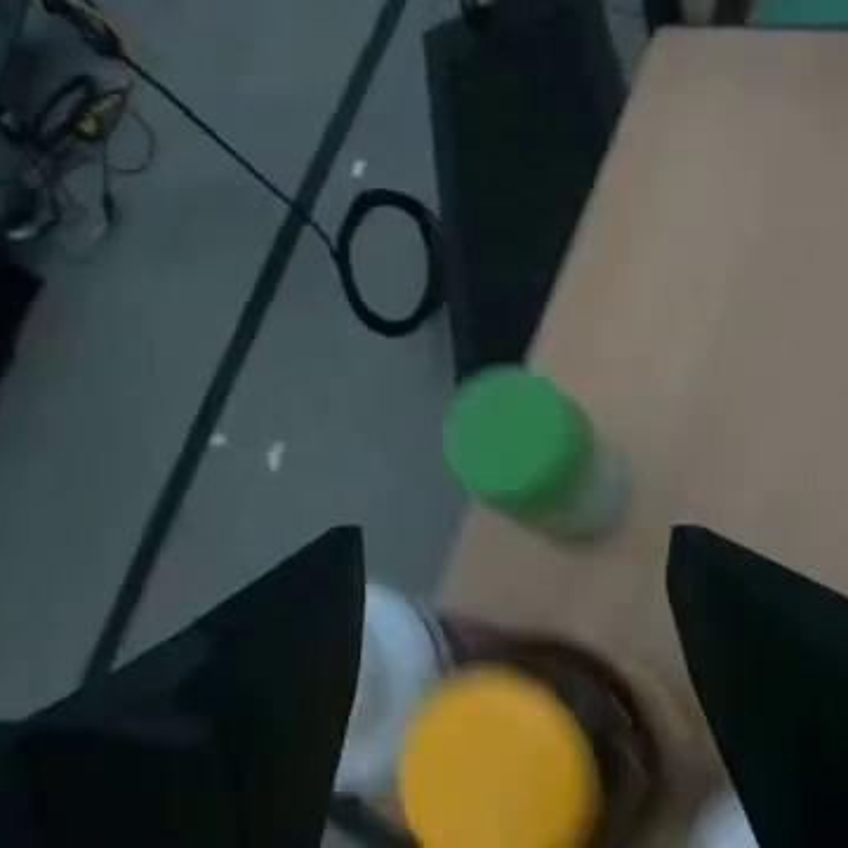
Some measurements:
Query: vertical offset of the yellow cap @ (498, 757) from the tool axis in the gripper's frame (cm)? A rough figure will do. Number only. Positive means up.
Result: -9
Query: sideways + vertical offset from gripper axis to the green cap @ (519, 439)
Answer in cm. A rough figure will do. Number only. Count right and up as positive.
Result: [1, -4]
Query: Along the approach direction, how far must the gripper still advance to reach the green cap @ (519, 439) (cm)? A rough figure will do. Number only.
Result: 15
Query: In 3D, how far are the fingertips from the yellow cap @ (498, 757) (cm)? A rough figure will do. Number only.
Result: 10
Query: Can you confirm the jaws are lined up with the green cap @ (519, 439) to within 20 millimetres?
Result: No
